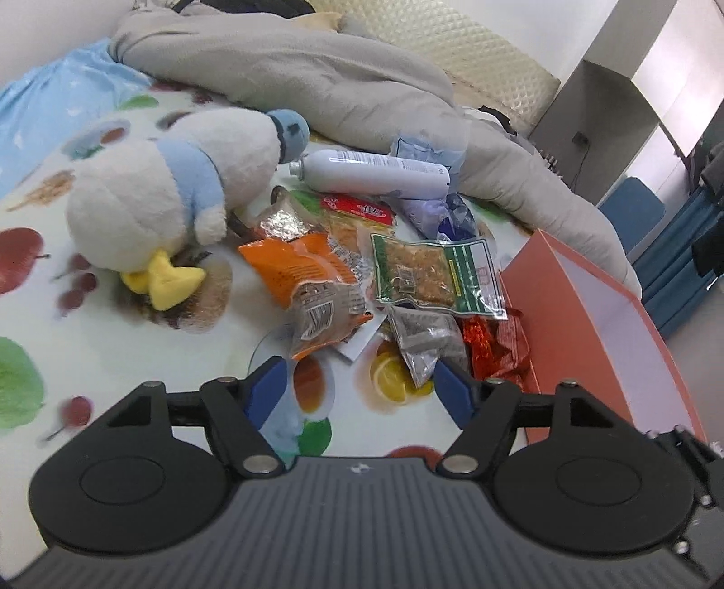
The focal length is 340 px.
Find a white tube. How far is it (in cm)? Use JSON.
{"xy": [328, 170], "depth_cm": 41.0}
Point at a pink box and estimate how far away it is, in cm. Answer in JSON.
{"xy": [589, 332], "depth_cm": 27.6}
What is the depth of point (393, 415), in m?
0.261
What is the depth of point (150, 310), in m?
0.227
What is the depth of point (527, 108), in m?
1.624
